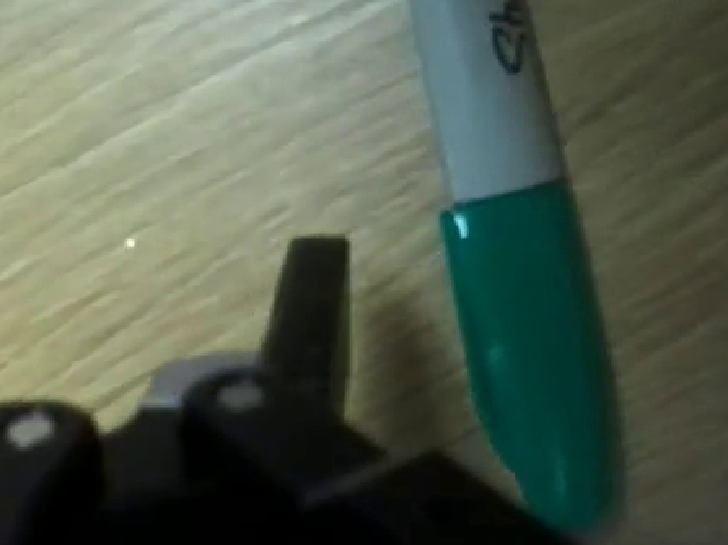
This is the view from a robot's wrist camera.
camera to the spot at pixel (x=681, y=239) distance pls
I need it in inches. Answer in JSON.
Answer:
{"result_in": 7.5}
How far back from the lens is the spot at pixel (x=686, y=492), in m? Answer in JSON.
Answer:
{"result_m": 0.196}
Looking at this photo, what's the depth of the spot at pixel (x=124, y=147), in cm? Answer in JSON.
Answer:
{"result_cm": 19.5}
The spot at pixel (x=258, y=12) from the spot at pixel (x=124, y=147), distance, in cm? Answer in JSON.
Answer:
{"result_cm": 3.1}
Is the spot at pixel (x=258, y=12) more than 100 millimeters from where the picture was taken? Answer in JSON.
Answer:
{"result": true}
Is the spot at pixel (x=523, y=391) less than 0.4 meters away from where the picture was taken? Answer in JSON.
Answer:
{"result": true}
